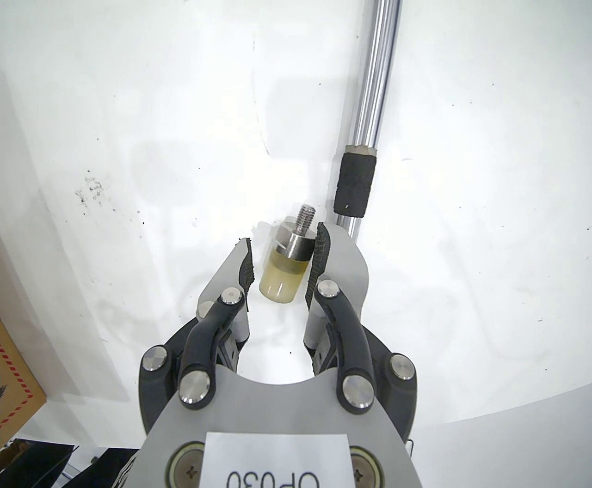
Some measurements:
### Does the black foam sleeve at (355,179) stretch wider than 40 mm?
nope

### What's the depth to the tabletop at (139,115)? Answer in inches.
5.2 in

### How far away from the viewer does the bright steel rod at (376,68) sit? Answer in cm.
10.5 cm

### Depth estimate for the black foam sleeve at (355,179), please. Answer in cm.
11.6 cm

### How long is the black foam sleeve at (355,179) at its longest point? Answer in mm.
33 mm

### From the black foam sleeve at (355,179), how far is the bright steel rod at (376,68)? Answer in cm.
5.5 cm

